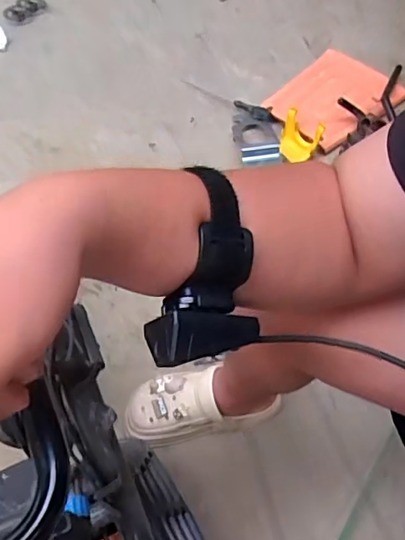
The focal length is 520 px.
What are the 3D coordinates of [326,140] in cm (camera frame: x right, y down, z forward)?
(30.4, -31.6, 125.9)

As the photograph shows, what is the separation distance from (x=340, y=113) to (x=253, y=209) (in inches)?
43.34

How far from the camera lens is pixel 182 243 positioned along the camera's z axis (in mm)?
293

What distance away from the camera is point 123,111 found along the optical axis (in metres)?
1.332

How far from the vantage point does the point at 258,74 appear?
58.77 inches

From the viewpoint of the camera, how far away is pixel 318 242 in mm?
344

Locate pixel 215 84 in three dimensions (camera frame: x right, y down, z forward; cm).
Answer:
(3.8, -51.0, 144.3)

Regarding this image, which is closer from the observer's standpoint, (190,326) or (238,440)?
(190,326)

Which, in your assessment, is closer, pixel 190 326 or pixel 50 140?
pixel 190 326

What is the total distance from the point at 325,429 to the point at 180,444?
0.820ft

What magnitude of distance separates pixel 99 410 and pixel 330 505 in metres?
0.496

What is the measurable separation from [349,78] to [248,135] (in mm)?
331

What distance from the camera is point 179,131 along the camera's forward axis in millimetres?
1365

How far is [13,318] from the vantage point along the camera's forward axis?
0.738 feet

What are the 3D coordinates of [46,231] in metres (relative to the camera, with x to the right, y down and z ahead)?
(-0.067, -0.017, 0.234)

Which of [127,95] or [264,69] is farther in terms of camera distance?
[264,69]

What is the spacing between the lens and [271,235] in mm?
327

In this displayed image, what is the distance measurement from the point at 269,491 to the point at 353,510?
134mm

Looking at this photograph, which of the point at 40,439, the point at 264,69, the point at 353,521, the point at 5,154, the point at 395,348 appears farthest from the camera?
the point at 264,69

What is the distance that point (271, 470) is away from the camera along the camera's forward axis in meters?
0.860

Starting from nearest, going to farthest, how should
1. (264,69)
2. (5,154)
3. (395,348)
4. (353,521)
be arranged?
(395,348) < (353,521) < (5,154) < (264,69)

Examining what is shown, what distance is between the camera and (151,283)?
31.1 centimetres

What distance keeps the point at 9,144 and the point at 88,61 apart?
1.146 ft
